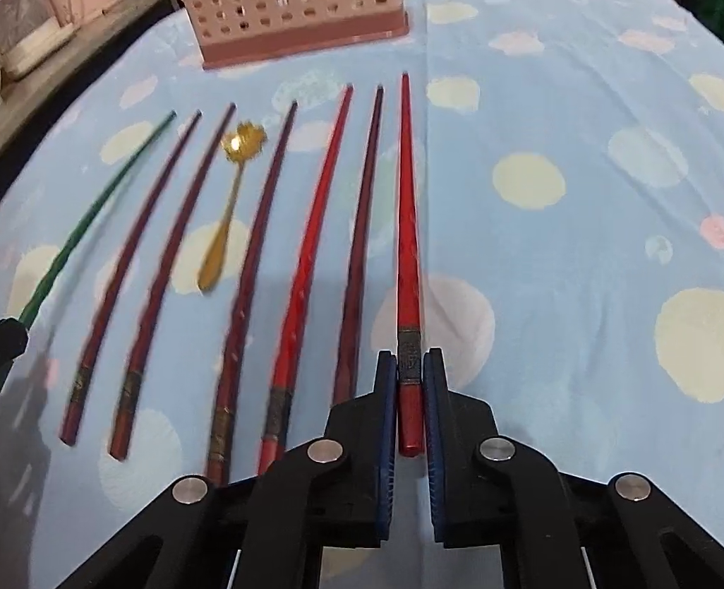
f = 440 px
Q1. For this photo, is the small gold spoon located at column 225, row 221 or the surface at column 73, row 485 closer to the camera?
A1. surface at column 73, row 485

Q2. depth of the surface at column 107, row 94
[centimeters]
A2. 37.7

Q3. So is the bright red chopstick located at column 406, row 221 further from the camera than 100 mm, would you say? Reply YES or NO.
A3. YES

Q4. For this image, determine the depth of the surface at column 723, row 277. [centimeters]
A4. 13.6

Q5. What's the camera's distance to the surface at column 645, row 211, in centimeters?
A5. 16.3

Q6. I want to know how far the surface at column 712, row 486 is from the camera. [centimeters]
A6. 10.0

